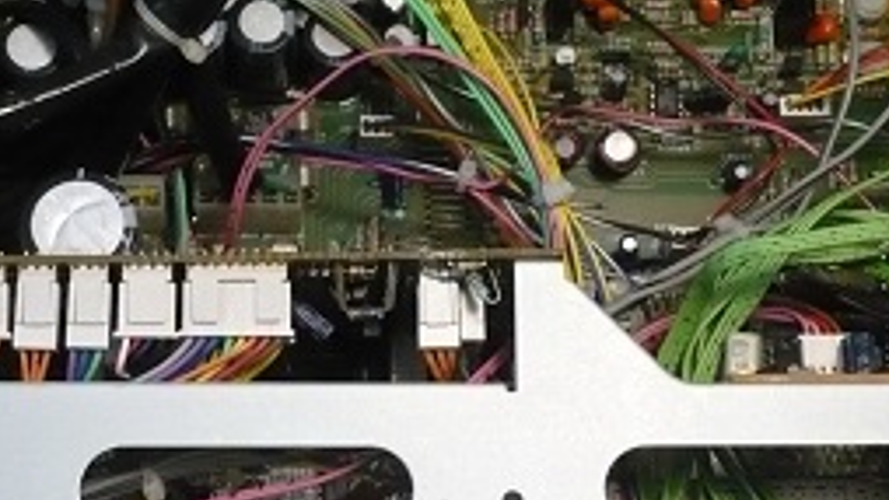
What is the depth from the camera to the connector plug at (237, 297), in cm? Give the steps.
Edges: (182, 301), (291, 301)
True size parallel to the image plane: about 2.1 cm
Apparent size = 291 - 182 = 109 px
Focal length: about 2180 px
Depth = focal length * true size / apparent size = 2180 * 2.1 / 109 = 42.0 cm
